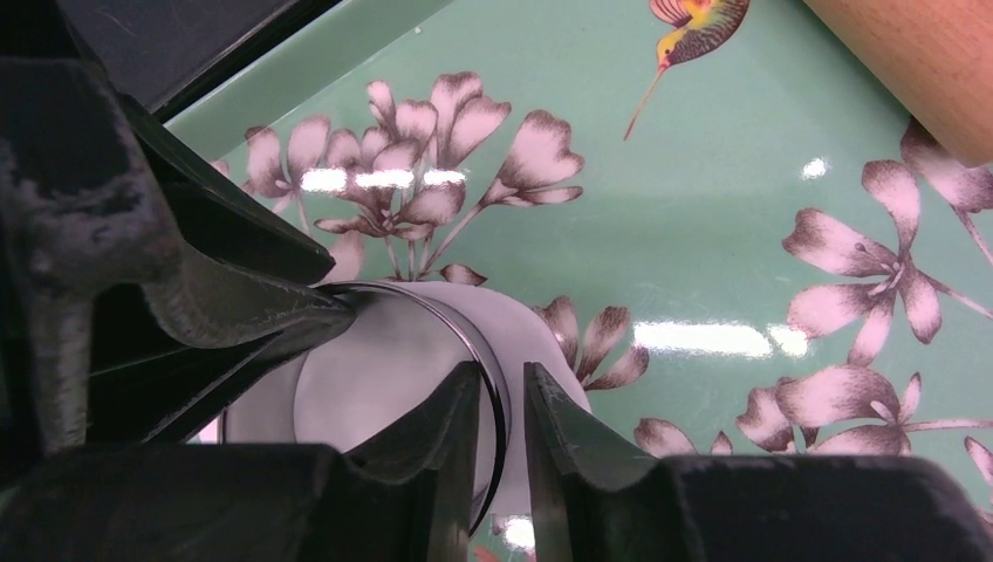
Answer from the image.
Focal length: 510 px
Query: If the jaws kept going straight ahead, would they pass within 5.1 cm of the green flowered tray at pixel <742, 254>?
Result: no
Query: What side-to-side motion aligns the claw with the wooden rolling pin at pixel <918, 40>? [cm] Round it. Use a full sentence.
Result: The TCP must translate sideways to align with the wooden rolling pin at pixel <918, 40>, by 11 cm to the right.
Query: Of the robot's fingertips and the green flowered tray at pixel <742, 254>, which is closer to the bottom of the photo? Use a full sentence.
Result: The robot's fingertips are closer to the bottom edge than the green flowered tray at pixel <742, 254>.
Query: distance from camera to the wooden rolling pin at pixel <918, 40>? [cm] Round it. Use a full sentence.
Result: As far as I can tell, the wooden rolling pin at pixel <918, 40> is 13 cm from the camera.
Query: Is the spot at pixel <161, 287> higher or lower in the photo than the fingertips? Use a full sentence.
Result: The spot at pixel <161, 287> is higher in the photo.
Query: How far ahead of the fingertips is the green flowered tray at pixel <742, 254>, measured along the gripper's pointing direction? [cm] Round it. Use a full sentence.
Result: The axial distance from the jaws to the green flowered tray at pixel <742, 254> is 3 cm.
